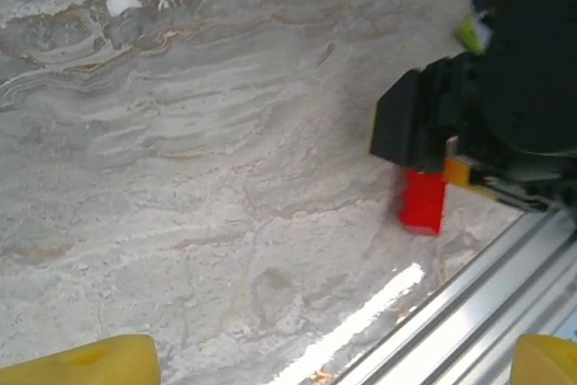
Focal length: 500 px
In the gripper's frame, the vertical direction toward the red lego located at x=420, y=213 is down.
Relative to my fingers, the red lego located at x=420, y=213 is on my right.
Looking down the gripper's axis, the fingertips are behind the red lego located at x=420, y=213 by 24cm.
